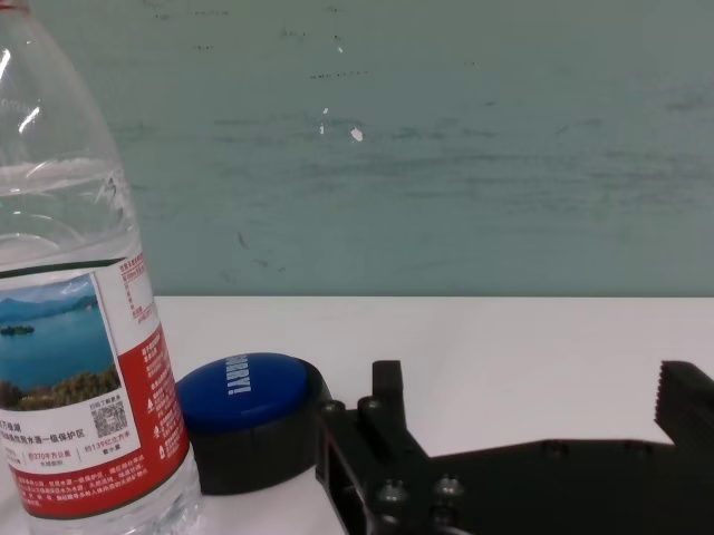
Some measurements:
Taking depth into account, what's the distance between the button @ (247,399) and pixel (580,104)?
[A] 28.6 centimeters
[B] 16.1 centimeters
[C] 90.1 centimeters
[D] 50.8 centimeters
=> [A] 28.6 centimeters
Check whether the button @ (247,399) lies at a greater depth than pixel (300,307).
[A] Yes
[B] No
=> [B] No
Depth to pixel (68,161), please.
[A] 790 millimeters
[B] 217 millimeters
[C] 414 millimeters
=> [B] 217 millimeters
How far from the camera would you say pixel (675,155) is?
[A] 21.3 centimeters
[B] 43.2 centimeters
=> [B] 43.2 centimeters
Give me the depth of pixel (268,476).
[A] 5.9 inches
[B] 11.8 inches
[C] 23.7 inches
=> [B] 11.8 inches
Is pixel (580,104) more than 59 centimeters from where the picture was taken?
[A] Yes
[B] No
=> [B] No
